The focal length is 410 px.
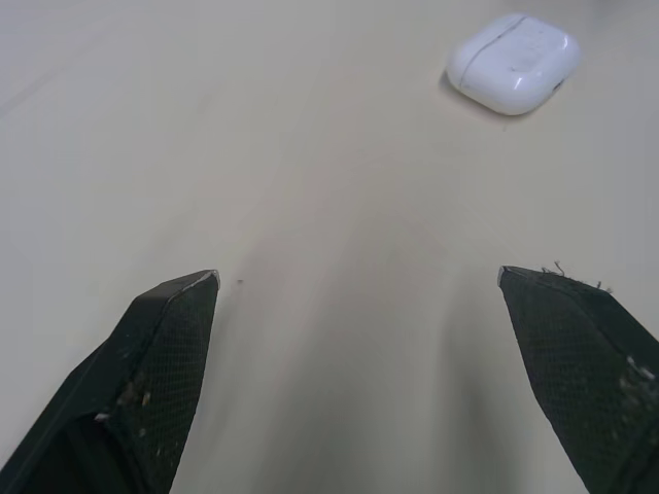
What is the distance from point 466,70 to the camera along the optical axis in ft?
0.58

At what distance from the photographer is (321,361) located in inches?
4.92

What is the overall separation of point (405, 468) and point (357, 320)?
0.146 feet

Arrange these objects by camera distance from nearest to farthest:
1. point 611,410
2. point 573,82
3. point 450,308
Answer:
point 611,410 → point 450,308 → point 573,82

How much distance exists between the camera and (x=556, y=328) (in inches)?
3.01

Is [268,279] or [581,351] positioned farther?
[268,279]

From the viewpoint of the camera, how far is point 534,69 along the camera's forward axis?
0.554ft

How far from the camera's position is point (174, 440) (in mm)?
71

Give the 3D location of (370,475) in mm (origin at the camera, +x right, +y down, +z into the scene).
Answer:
(10, 61, 107)

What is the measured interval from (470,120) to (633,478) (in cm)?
15.1

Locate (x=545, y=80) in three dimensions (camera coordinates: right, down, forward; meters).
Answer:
(0.091, -0.071, 0.170)

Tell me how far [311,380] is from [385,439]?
27mm

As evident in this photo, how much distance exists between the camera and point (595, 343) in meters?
0.07

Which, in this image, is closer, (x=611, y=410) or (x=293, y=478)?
(x=611, y=410)

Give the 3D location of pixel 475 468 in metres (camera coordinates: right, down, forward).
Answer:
(0.038, 0.058, 0.105)

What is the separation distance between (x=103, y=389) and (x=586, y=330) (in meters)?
0.08

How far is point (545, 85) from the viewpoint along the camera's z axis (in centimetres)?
17.1

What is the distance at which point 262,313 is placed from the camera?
134mm

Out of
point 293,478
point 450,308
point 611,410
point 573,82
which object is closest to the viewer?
point 611,410

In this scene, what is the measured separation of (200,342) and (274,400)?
4.2cm

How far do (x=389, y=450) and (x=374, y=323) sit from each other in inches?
1.48

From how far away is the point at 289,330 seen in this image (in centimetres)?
13.1

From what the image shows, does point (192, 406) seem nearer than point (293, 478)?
Yes
